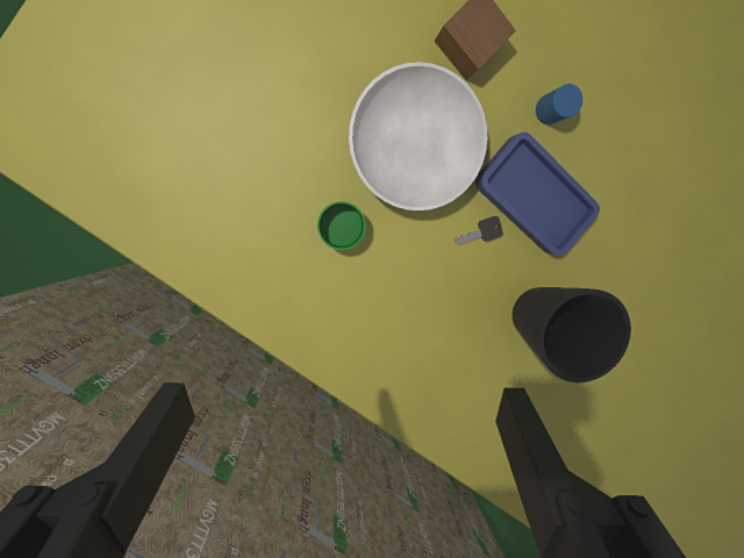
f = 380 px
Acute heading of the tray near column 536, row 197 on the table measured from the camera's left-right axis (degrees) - 40°
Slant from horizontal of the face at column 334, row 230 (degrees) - 0°
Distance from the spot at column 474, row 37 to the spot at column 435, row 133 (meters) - 0.082m
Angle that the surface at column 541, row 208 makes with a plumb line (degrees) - 90°
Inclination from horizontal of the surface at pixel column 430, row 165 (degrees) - 1°
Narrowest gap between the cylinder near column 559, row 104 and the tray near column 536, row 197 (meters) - 0.023m
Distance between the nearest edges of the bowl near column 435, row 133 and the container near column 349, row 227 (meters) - 0.020m
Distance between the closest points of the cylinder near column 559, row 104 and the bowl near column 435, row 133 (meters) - 0.065m
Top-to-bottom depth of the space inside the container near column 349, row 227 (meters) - 0.023m
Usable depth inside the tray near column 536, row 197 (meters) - 0.011m
